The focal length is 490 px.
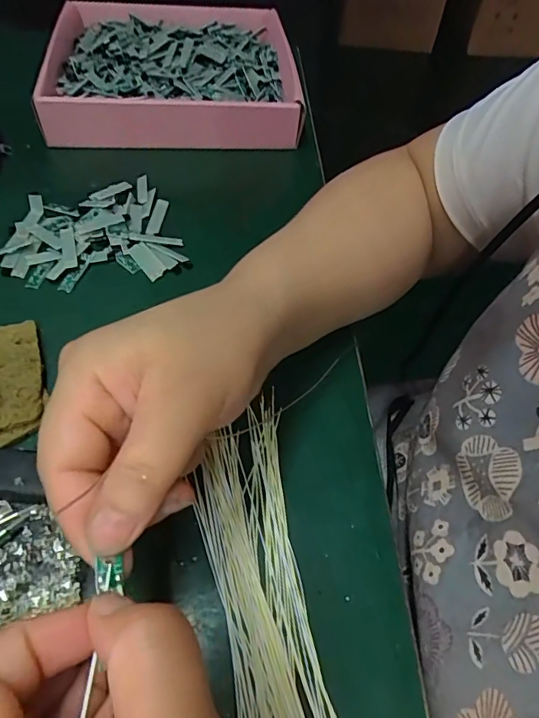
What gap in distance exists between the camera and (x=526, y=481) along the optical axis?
0.191 metres

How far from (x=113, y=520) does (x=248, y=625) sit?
3.34 inches

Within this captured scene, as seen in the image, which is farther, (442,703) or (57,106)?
(57,106)

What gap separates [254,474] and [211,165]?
0.290 metres

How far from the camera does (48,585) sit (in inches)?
7.90

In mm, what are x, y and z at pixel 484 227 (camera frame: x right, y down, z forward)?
(126, -78, 288)

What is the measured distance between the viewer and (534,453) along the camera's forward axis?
19.6 cm

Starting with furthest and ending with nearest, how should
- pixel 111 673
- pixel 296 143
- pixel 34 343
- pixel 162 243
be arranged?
1. pixel 296 143
2. pixel 162 243
3. pixel 34 343
4. pixel 111 673

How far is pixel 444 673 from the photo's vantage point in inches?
7.55

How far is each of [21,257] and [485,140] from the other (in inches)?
11.39

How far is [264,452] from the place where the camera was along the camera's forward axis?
0.818ft

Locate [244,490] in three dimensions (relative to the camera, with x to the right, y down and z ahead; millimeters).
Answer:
(-12, 64, 236)

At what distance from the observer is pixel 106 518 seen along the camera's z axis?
15.2 centimetres

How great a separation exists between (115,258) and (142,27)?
0.340 metres

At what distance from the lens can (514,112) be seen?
254 mm

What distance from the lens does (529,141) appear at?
24.7cm

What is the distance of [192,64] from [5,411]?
42.4cm

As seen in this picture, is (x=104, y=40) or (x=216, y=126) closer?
(x=216, y=126)

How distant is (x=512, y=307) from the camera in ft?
0.731

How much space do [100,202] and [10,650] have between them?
0.986 feet

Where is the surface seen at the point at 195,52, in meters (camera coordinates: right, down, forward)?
(-0.077, -0.320, 0.512)

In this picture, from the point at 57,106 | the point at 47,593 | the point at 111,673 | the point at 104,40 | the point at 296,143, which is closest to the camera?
the point at 111,673
